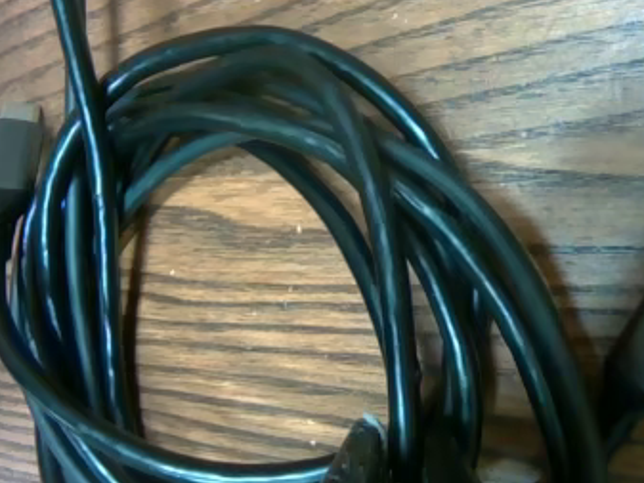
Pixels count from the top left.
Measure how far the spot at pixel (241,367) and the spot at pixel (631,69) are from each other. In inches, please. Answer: About 3.7 inches.
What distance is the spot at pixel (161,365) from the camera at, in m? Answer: The camera is 0.145 meters from the spot at pixel (161,365).
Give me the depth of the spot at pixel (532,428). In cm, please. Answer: I'd estimate 10.0 centimeters.
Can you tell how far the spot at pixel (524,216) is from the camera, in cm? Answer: I'd say 10.0 centimeters.
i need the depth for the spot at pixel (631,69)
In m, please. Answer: 0.090 meters.
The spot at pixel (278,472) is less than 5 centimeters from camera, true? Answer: Nope.
